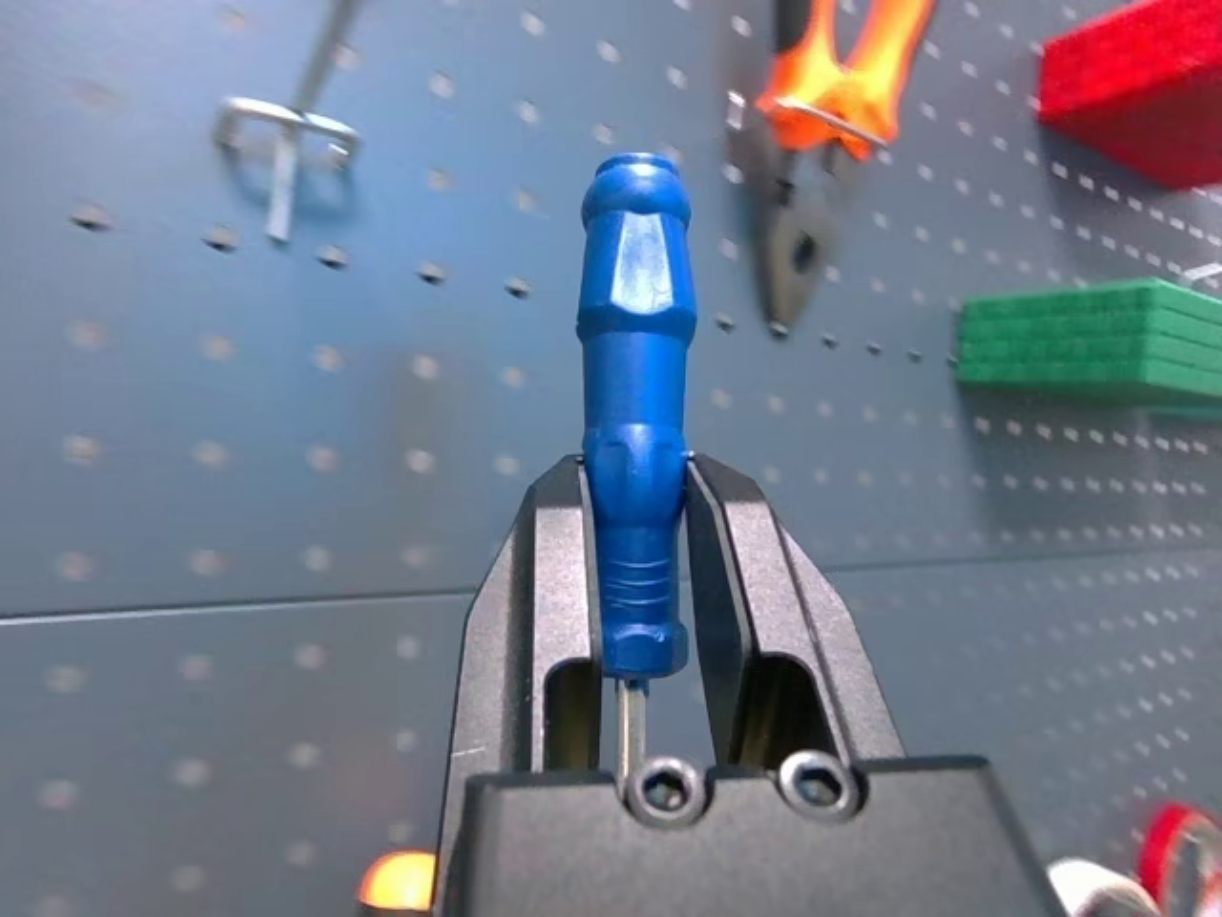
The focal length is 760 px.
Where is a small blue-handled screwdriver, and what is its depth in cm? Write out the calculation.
Location: (636, 461)
Edges: (585, 465), (684, 465)
Apparent size = 684 − 585 = 99 px
Real size ≈ 1.6 cm
Distance = focal length × real size ÷ apparent size = 760 × 1.6 ÷ 99 = 12.3 cm
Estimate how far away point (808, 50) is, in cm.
24.5
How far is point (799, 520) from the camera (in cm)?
27.4
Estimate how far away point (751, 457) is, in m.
0.260
